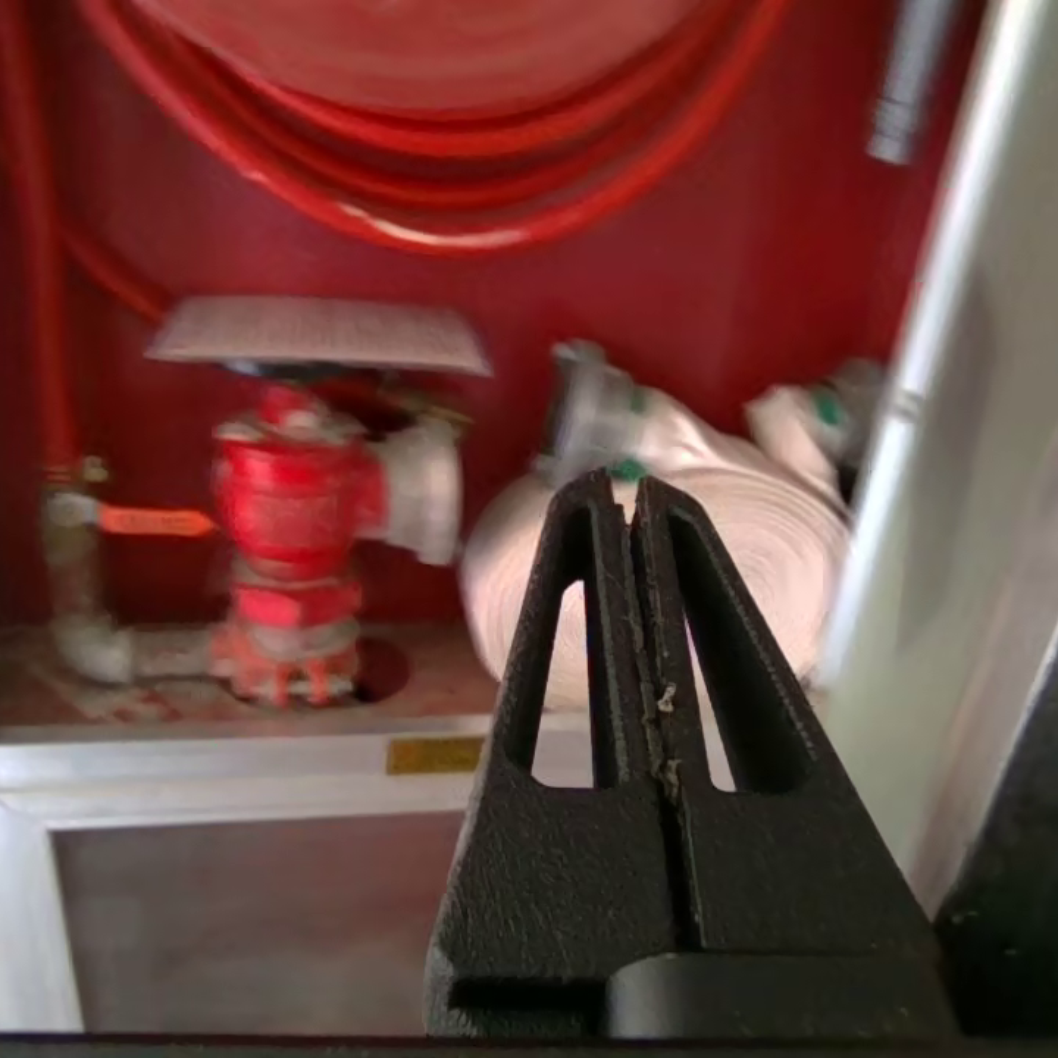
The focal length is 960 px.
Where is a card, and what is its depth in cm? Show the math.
Location: (316, 334)
Endpoints: (164, 326), (477, 340)
Apparent span = √((477 - 164)² + (340 - 326)²) = 313 px
True span ≈ 19.5 cm
Distance = focal length · true span / apparent span = 960 · 19.5 / 313 = 59.8 cm
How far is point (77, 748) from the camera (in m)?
0.637
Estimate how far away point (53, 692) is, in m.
0.693
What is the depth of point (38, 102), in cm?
55.4
